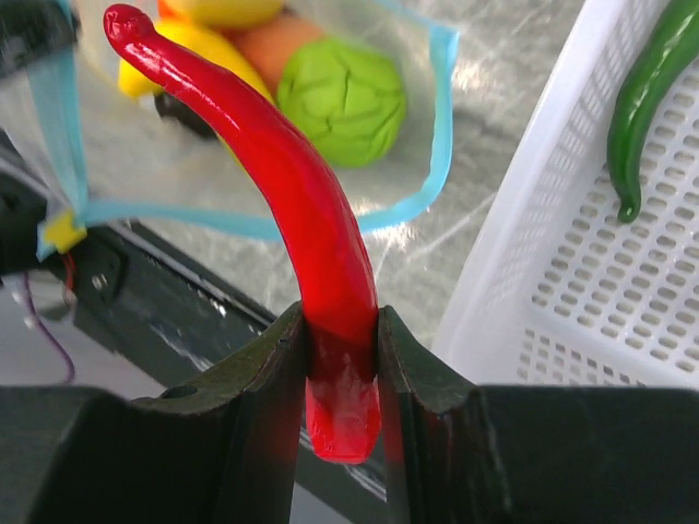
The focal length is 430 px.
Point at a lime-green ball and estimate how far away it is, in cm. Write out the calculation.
Location: (341, 93)
Endpoints: (301, 48), (391, 146)
Span in the image = √((391 − 301)² + (146 − 48)²) = 133 px
Physical span ≈ 6.6 cm
Depth = focal length × physical span / span in the image = 430 × 6.6 / 133 = 21.3 cm
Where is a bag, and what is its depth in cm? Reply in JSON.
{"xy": [69, 144], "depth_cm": 14.0}
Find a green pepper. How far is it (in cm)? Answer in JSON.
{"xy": [671, 49], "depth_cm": 22.0}
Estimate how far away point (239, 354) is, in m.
0.097
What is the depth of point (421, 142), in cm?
30.4
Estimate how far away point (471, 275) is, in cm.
20.5
